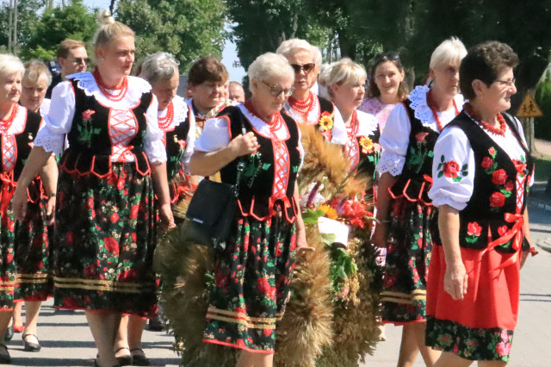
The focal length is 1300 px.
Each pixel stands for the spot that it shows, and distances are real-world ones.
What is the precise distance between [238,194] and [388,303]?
1150mm

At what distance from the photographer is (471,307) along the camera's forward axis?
224 inches

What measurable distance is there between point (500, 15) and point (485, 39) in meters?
0.94

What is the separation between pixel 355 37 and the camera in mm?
51139

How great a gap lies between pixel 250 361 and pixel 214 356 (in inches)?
9.7

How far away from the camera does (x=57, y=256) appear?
24.0 ft

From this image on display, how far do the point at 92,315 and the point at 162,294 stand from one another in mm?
410

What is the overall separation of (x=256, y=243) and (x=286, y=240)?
0.64 ft

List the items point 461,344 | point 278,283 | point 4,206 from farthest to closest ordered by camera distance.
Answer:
point 4,206 → point 278,283 → point 461,344

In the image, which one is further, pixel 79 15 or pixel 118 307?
pixel 79 15

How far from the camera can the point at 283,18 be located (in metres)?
69.1

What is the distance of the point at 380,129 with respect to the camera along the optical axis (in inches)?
323

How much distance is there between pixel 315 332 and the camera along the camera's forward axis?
6.88 metres

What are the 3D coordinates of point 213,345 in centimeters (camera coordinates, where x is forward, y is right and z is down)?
(700, -34, 87)

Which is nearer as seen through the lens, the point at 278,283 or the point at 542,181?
the point at 278,283

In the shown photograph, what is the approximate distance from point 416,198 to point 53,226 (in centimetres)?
246

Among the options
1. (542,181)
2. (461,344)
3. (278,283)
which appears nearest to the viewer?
(461,344)

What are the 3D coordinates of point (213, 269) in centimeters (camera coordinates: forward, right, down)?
(687, -33, 45)

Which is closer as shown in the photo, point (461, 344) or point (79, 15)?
point (461, 344)

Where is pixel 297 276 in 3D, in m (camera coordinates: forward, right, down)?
(6.93, 0.12, 0.49)

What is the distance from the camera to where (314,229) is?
703 cm

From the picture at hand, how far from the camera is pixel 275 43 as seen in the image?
236 ft

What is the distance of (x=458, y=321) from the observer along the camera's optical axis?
18.8 feet
